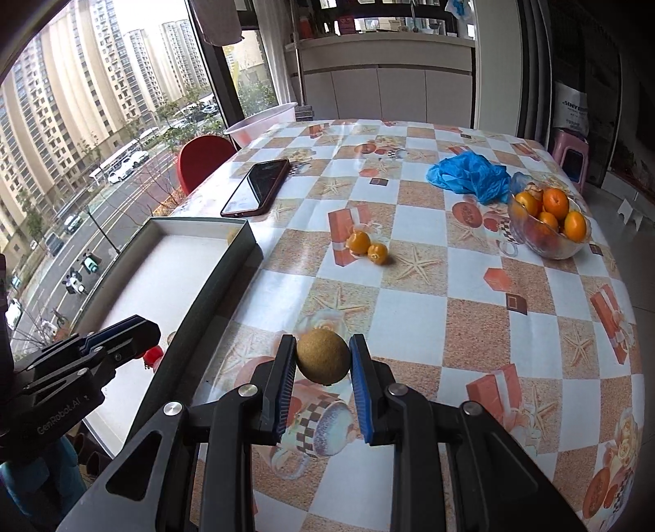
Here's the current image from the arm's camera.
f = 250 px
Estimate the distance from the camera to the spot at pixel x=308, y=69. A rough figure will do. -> 116 cm
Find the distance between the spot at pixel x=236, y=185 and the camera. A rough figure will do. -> 41 cm
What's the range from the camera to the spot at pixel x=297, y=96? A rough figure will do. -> 133 cm
